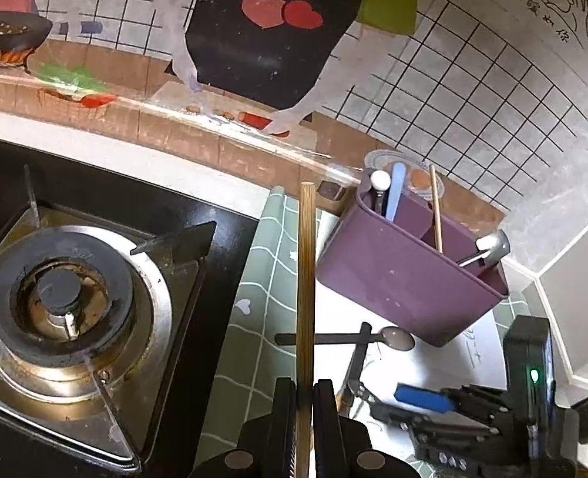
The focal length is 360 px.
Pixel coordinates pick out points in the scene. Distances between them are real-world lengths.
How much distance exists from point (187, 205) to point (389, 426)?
30.2 cm

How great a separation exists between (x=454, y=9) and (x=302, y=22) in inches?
6.35

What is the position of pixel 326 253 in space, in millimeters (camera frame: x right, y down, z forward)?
(33, 14, 363)

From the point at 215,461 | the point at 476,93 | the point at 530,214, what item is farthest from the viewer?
the point at 530,214

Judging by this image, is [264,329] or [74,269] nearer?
[74,269]

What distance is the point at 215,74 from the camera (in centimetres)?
38.1

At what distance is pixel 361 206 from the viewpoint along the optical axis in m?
0.314

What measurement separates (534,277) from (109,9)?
0.729 meters

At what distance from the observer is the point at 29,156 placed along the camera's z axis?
0.344 meters

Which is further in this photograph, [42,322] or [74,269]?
[74,269]

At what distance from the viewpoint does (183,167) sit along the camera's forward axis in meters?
0.428

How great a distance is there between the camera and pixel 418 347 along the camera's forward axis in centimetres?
36.9

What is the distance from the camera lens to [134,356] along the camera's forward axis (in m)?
0.241

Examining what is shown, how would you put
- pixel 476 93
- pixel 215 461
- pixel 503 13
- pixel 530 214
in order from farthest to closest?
pixel 530 214
pixel 476 93
pixel 503 13
pixel 215 461

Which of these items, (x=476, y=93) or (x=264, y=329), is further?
(x=476, y=93)

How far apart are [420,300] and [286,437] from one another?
0.297m

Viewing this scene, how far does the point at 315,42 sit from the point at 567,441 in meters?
0.424

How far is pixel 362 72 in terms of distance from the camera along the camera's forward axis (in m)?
0.365

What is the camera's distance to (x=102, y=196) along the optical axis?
0.342m

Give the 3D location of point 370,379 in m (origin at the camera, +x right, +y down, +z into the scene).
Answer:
(0.072, 0.130, 0.315)

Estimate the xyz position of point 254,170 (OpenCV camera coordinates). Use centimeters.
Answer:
(-5.0, -8.6, 44.5)

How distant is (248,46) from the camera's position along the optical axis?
35.7 centimetres

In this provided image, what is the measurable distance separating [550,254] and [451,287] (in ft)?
1.025
